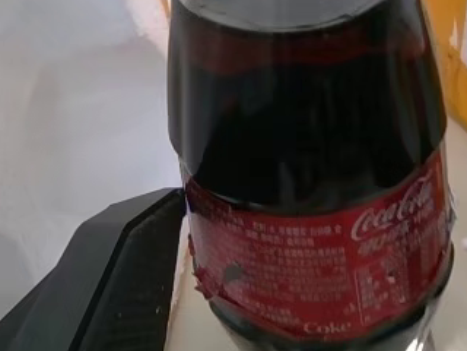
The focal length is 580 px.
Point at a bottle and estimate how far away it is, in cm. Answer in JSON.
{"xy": [307, 114], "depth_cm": 8.6}
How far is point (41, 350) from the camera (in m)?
0.061
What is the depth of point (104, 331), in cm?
6.6
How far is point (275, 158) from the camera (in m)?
0.088
